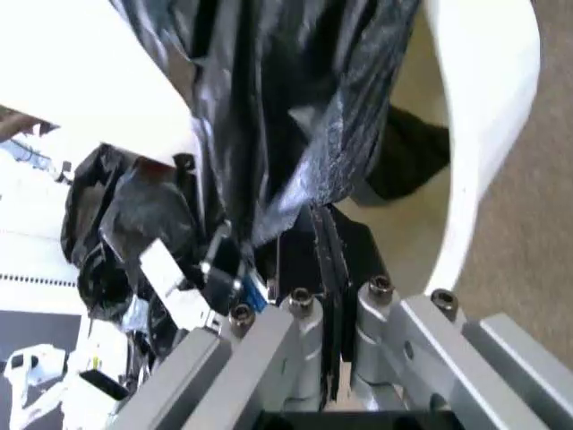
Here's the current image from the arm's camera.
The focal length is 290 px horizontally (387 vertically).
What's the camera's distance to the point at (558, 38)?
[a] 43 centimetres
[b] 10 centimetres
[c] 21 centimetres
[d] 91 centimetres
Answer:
a
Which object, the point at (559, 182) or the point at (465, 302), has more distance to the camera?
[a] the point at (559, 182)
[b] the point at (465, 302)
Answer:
b
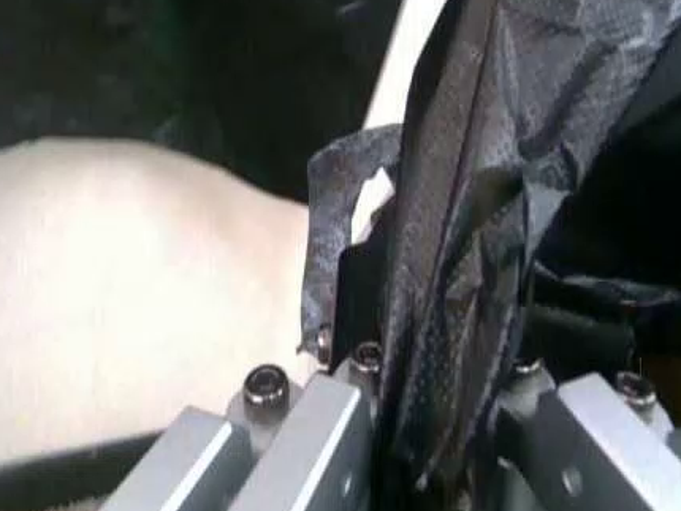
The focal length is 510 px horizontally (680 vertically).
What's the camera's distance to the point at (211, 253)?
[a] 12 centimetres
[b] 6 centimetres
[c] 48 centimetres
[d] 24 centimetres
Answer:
c
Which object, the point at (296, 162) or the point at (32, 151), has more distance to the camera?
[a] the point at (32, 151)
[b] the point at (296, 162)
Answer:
b
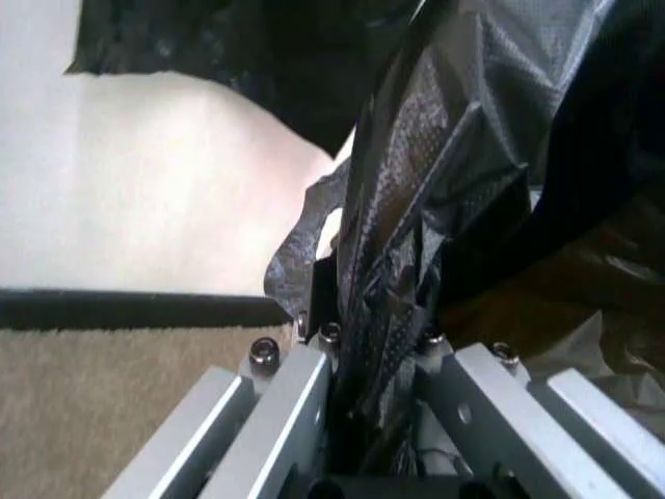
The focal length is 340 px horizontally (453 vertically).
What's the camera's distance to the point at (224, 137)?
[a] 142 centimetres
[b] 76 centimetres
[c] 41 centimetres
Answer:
c
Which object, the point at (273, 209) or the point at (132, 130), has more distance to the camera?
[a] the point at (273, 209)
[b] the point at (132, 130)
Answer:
a
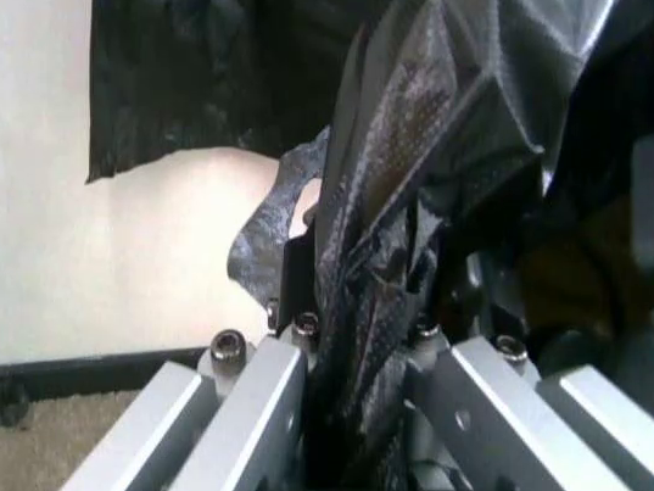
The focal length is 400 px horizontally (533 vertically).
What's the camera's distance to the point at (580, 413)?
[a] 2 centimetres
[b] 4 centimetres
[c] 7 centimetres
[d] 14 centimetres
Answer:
c
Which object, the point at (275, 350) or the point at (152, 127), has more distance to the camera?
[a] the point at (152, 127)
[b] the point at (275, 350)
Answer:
a
